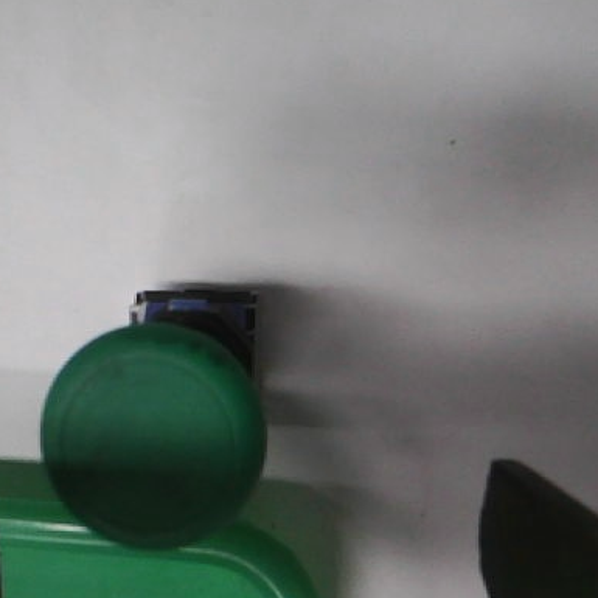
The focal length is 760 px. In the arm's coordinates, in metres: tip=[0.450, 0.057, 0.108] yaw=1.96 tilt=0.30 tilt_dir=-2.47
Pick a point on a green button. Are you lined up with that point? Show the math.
Green button: pixel (152, 426)
Where the gripper would land: (254, 507)
Offset right in the image ≈ -0.016 m
Offset up in the image ≈ 0.014 m
Image right, in the arm's axes = (cos(yaw), sin(yaw)) = (cos(1.96), sin(1.96)) = (-0.379, 0.925)
Image up, in the arm's axes = (-sin(yaw), cos(yaw)) = (-0.925, -0.379)
Move = offset right × image right + offset up × image up = -0.016 × (-0.379, 0.925) + 0.014 × (-0.925, -0.379) = (-0.007, -0.020) m
Target = tip + move = (0.450, 0.057) + (-0.007, -0.020) = (0.443, 0.037) m
Distance to move = √((-0.007)² + (-0.020)²) = 0.021 m
Lined up (within 0.02 m)? 0.021 ≥ 0.02, so no
